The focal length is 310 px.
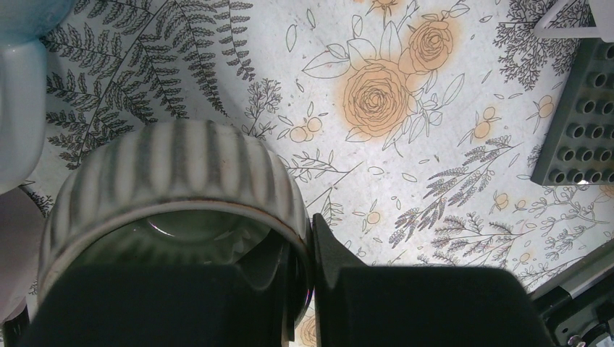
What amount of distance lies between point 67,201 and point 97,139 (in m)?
0.072

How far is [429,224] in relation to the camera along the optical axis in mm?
218

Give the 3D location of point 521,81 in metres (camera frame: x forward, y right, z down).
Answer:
(0.191, 0.132, -0.059)

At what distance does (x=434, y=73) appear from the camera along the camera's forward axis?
0.177 m

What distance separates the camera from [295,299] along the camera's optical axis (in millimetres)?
120

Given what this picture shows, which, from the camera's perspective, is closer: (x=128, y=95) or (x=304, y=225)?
(x=304, y=225)

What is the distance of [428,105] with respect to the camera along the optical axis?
184mm

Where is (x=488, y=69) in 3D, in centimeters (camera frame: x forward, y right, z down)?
(18.3, 10.7, -6.4)

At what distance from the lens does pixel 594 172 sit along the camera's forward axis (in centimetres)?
21.6

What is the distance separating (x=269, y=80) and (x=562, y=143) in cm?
19.5

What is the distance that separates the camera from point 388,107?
17.9 centimetres

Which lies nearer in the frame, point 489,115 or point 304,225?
point 304,225

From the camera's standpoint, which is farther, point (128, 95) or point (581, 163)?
point (581, 163)

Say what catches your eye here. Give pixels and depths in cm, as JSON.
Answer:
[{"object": "striped mug", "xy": [174, 170], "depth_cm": 9.3}]

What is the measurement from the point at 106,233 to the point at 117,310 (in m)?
0.066

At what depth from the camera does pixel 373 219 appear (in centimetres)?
20.6

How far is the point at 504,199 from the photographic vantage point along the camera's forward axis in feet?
0.738
